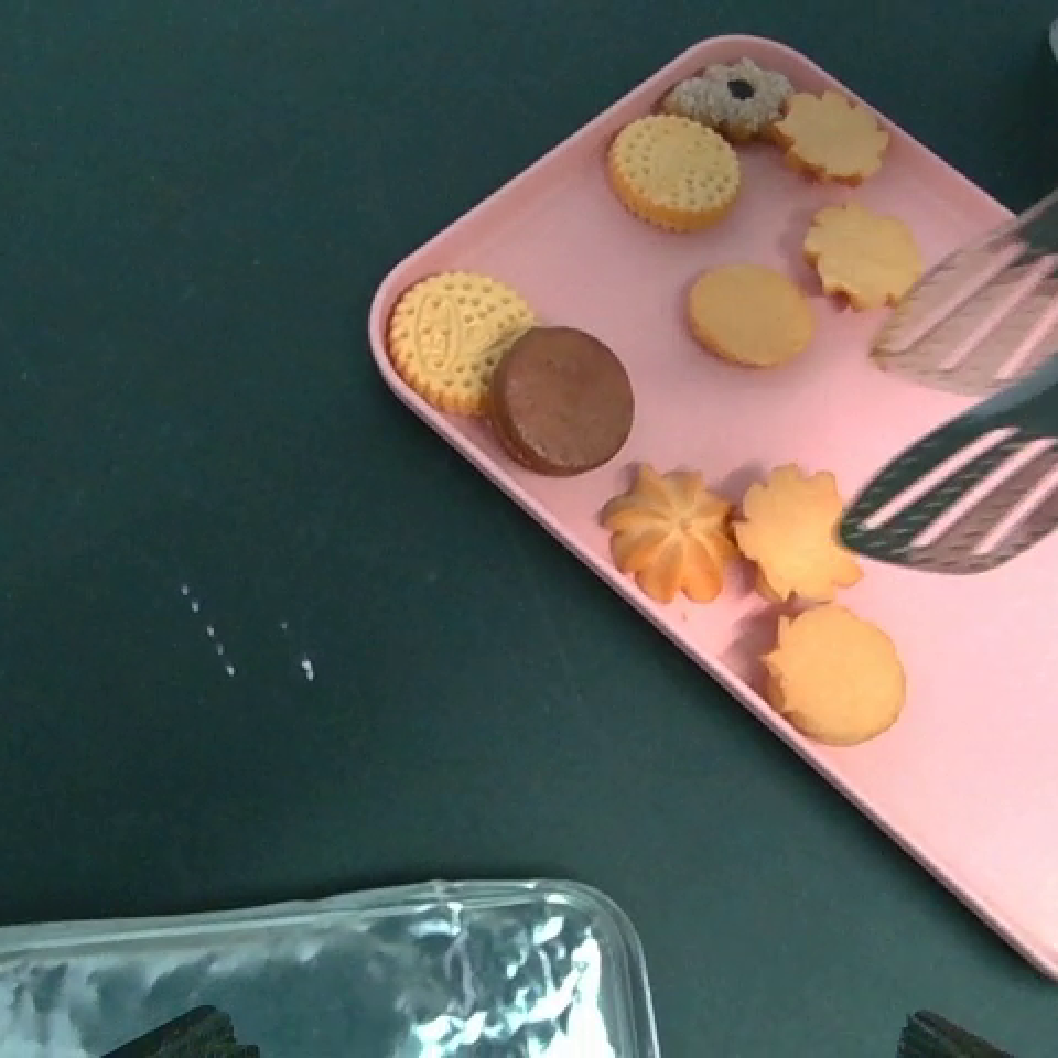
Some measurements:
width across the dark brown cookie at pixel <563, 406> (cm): 4.4
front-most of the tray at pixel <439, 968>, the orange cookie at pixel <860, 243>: tray
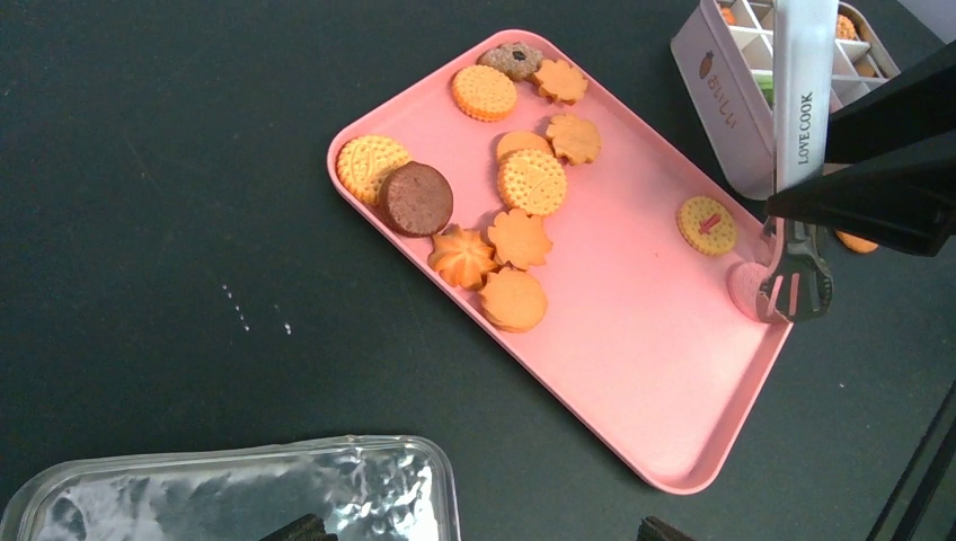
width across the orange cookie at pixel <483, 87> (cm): 4.8
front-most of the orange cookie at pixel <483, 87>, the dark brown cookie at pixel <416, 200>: dark brown cookie
